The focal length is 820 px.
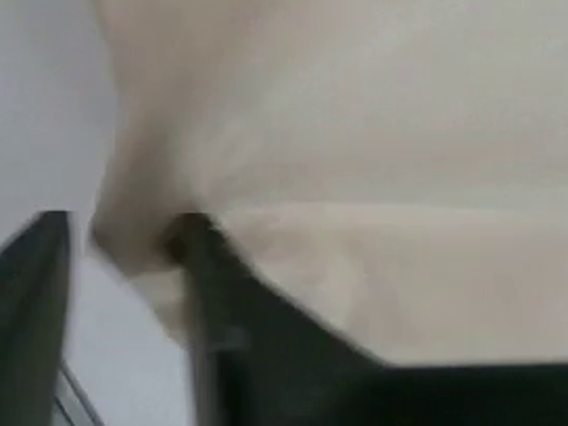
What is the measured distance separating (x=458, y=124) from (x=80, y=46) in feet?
0.310

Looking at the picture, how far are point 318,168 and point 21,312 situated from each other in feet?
0.368

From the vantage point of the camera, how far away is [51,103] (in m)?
0.214

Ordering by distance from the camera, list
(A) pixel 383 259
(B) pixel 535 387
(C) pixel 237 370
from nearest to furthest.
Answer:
(B) pixel 535 387 → (C) pixel 237 370 → (A) pixel 383 259

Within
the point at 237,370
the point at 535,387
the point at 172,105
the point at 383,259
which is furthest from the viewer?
the point at 383,259

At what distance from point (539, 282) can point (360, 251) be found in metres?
0.052

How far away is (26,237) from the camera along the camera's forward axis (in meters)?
0.124

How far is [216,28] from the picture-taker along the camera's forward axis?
17.8cm

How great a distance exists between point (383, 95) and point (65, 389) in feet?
0.601

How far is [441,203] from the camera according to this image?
21.9cm

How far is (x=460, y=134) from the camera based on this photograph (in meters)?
0.202

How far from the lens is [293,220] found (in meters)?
0.209

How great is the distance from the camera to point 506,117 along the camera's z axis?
7.87 inches

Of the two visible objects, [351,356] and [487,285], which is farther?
[487,285]

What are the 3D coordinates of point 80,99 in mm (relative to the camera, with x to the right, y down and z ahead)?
(-55, -30, 213)

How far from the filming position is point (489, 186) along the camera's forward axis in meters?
0.216

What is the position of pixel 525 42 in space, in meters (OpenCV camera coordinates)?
(0.053, -0.038, 0.188)

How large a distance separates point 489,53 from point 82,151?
11.0 cm

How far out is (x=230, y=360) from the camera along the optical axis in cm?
8.2

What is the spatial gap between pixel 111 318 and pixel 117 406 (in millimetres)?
50

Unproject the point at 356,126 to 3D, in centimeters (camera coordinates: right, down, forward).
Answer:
(1.6, -2.0, 19.3)

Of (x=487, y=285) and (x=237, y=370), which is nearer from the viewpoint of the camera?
(x=237, y=370)

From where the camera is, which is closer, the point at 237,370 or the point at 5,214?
the point at 237,370
